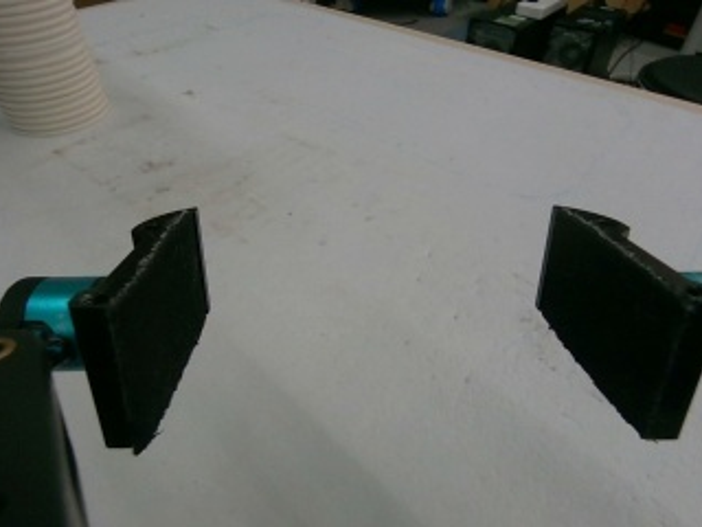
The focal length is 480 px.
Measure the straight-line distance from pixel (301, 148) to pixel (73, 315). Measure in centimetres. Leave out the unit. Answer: 27.0
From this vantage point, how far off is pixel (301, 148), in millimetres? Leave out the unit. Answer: 324
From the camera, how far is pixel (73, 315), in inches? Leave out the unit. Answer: 2.7
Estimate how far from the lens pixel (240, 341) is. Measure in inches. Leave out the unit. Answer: 8.0
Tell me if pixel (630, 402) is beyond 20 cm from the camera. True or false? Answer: false
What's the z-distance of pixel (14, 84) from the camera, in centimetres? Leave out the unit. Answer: 31.0
